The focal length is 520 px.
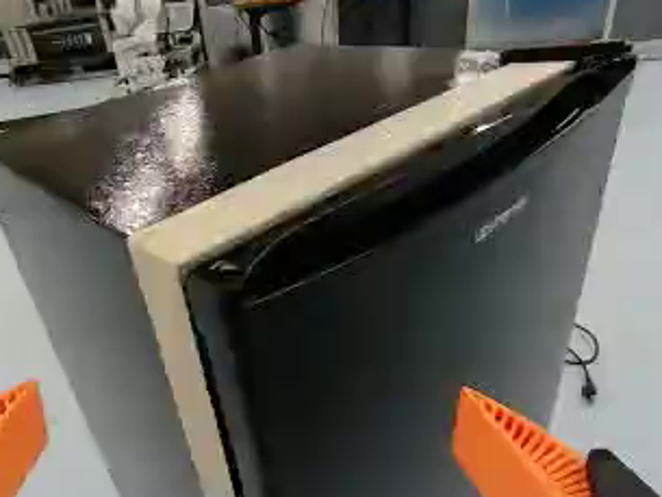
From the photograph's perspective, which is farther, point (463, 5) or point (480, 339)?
point (463, 5)

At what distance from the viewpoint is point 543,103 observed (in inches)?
17.12

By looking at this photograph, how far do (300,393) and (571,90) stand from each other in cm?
34.6

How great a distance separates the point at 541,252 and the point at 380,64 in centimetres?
26.6

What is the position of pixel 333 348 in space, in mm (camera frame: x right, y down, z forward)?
(0, 57, 292)

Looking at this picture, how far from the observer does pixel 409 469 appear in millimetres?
423

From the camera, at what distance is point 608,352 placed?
1372 mm

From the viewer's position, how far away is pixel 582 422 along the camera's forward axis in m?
1.178

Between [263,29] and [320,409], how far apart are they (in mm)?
3564

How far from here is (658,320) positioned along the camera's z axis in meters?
1.479

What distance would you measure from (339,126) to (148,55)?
2720 mm

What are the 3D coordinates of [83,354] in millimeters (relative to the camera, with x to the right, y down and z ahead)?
(-240, 103, 468)

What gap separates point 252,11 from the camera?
10.359ft

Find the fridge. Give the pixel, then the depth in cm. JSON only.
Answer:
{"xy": [409, 370], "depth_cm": 36.5}

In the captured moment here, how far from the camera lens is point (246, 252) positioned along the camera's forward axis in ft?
0.823

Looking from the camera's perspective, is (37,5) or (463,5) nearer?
(463,5)

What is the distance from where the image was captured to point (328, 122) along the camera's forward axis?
0.420 m

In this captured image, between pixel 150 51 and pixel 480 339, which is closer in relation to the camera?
pixel 480 339
